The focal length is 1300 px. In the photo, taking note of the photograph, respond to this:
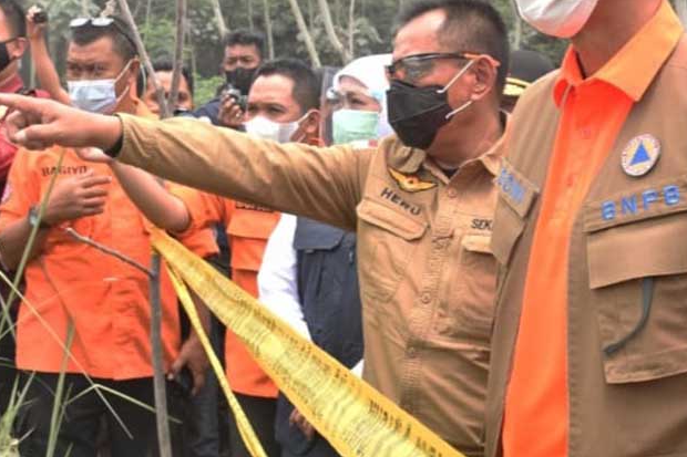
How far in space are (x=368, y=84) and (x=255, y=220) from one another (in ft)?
1.99

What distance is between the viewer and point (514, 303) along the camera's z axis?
2268 mm

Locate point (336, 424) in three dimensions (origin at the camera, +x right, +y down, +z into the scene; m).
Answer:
(-0.01, 0.38, 2.54)

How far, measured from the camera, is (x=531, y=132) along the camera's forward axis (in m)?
2.34

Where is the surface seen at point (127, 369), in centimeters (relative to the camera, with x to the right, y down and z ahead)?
(-67, 44, 408)

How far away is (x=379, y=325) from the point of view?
2.77m

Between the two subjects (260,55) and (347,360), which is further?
(260,55)

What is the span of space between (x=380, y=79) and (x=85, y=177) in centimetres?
108

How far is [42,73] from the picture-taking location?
135 inches

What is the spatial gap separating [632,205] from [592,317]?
186 millimetres

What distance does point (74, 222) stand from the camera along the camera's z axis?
4.06m

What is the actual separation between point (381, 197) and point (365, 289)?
207 mm

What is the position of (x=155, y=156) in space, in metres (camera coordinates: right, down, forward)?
(-0.38, -0.15, 2.65)

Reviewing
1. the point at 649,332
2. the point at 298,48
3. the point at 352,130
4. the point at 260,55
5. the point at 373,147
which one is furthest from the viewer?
the point at 298,48

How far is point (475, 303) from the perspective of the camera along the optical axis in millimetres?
2668

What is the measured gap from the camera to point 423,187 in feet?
9.34

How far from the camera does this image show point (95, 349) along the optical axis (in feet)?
13.4

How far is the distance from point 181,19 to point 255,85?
2018 millimetres

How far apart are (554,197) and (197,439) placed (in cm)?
324

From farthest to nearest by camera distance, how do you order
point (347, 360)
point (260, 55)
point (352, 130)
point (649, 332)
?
point (260, 55) → point (352, 130) → point (347, 360) → point (649, 332)

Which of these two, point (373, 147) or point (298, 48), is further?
point (298, 48)

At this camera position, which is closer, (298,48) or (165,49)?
(165,49)

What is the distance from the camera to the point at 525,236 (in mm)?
2254
